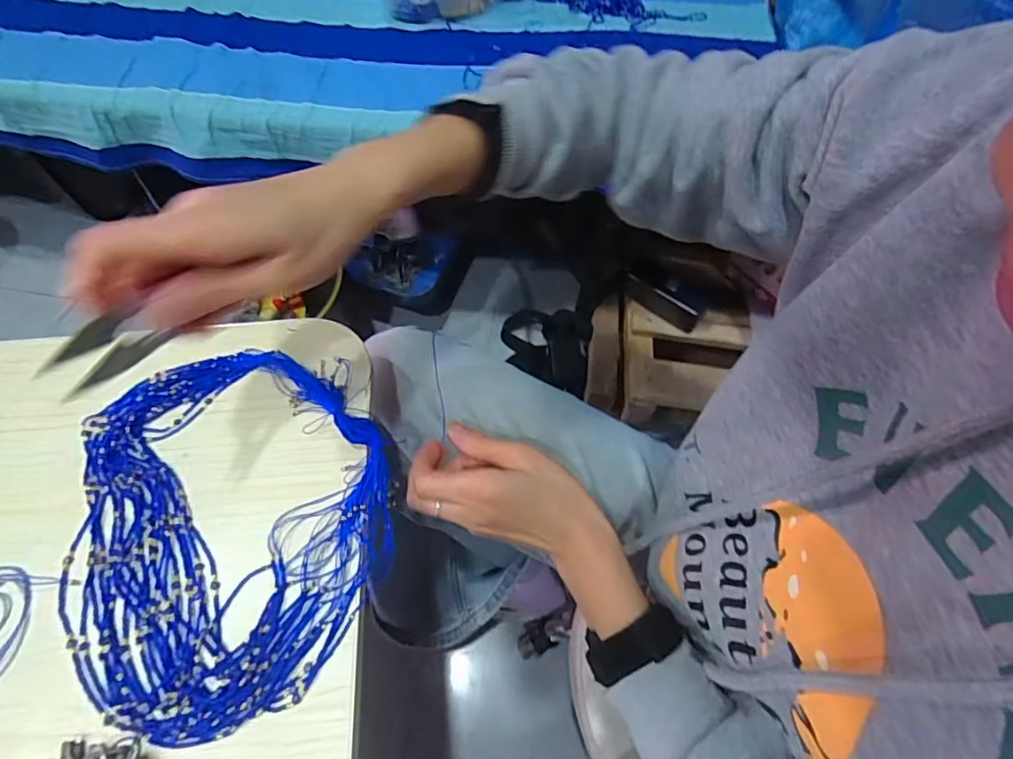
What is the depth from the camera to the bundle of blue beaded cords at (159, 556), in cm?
30.3
